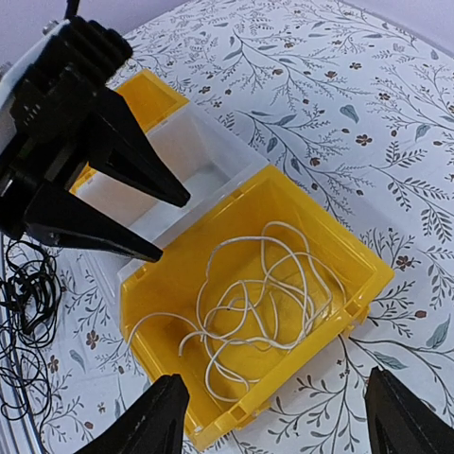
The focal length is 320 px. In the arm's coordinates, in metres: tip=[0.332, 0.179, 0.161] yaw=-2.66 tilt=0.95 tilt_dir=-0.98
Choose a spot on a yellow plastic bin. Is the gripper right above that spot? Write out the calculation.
Yellow plastic bin: at (166, 284)
Spot straight below the gripper: (305, 387)
Gap right in the picture ≈ -0.094 m
Gap up in the picture ≈ 0.074 m
Picture right, in the arm's axes = (cos(yaw), sin(yaw)) = (cos(-2.66), sin(-2.66)) = (-0.886, -0.463)
Picture up, in the arm's axes = (-sin(yaw), cos(yaw)) = (0.463, -0.886)
Move = gap right × picture right + gap up × picture up = -0.094 × (-0.886, -0.463) + 0.074 × (0.463, -0.886) = (0.118, -0.022) m
Goal = tip + move = (0.332, 0.179) + (0.118, -0.022) = (0.450, 0.157) m
Length of the move = √(0.118² + (-0.022)²) = 0.120 m
Lined up (within 0.02 m)? 0.120 ≥ 0.02, so no
